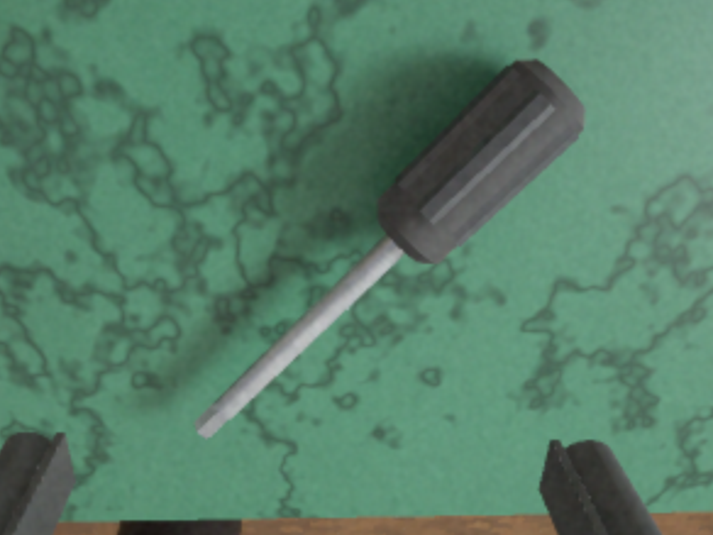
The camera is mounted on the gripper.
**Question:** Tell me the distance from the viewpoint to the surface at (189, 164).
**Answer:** roughly 17.4 centimetres

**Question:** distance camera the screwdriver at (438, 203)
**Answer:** roughly 16.0 centimetres

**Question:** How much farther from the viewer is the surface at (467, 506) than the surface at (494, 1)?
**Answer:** roughly 6.6 centimetres

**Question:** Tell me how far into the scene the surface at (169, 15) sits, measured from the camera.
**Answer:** roughly 15.9 centimetres

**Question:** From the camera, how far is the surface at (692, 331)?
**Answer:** roughly 20.9 centimetres

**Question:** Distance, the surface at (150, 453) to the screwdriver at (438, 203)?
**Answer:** roughly 12.3 centimetres

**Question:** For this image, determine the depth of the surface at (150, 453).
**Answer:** roughly 21.1 centimetres

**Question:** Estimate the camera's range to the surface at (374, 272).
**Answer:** roughly 17.4 centimetres

